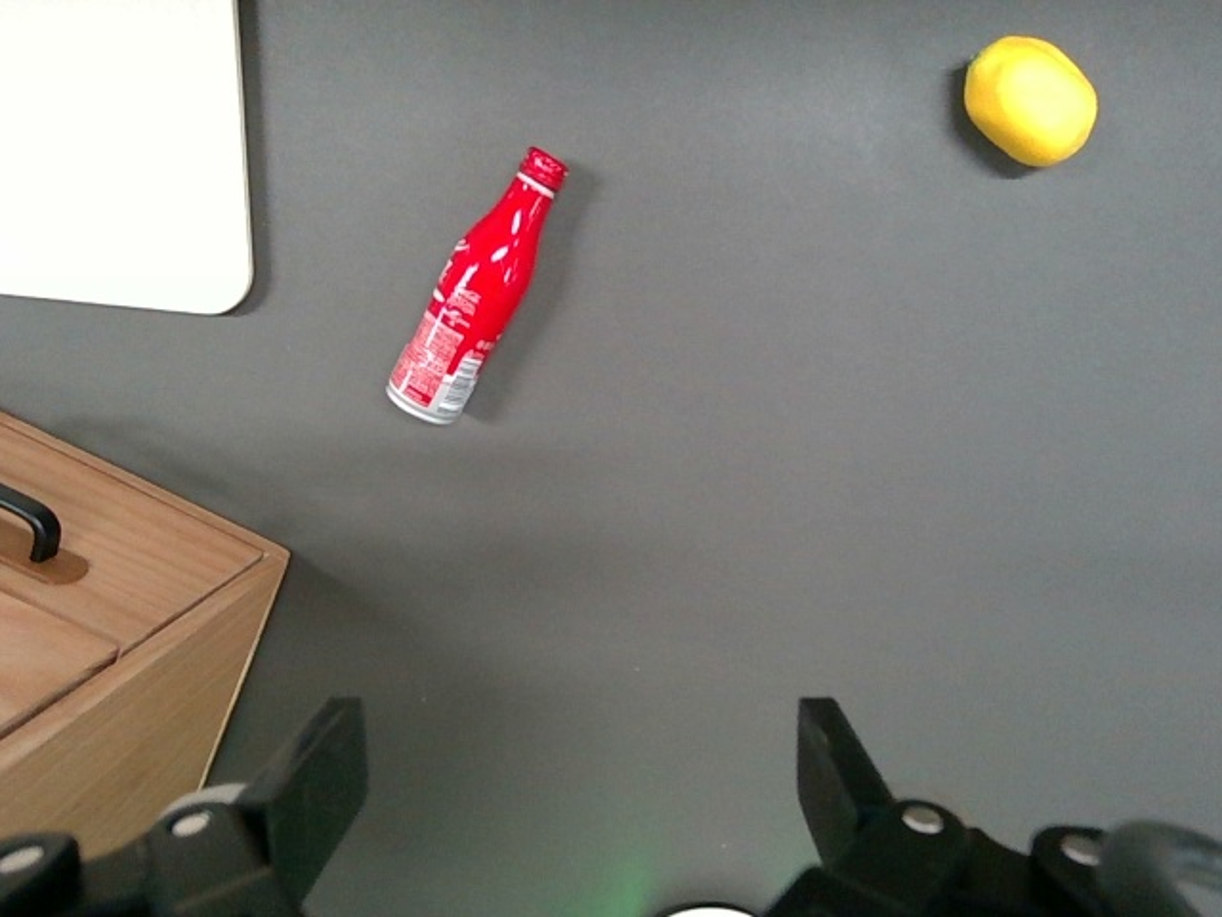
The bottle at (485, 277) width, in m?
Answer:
0.051 m
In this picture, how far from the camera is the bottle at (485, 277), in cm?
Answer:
45.8 cm
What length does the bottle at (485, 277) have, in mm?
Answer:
185 mm
